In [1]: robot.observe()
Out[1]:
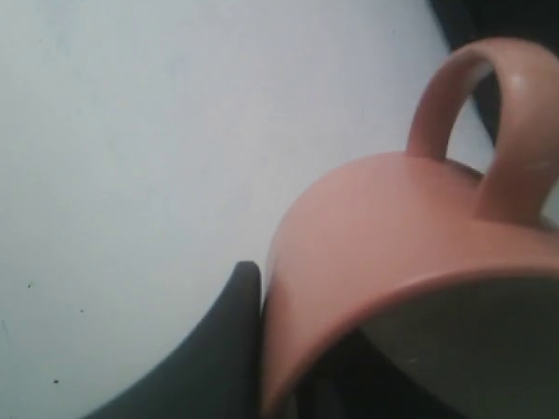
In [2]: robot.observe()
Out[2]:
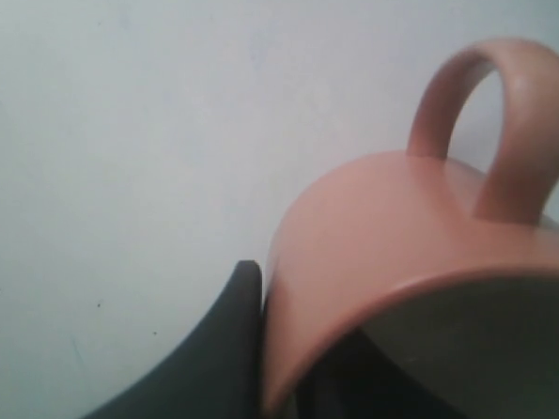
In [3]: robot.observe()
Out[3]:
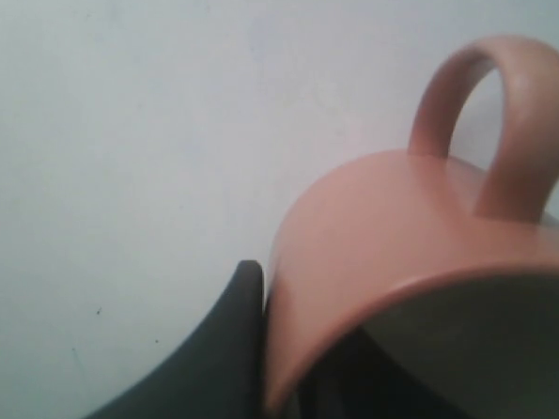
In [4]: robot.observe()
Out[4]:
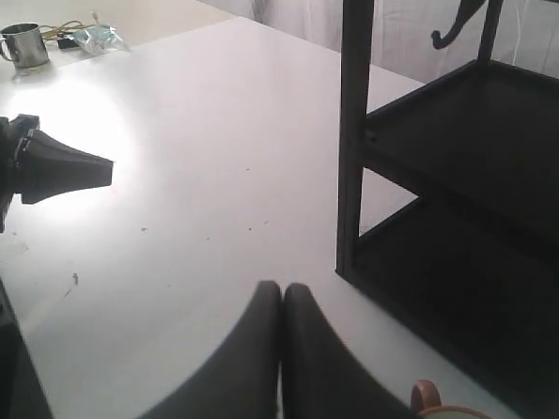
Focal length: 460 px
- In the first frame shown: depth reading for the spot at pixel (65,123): 20.9 centimetres.
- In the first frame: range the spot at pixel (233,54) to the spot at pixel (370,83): 6.8 centimetres.
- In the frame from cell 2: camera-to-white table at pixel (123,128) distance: 17.4 centimetres.
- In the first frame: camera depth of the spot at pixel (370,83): 22.5 centimetres.
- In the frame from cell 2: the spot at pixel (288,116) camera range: 17.1 centimetres.
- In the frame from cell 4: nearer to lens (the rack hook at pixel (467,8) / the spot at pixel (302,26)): The rack hook at pixel (467,8).
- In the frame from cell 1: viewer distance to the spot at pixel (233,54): 21.6 centimetres.
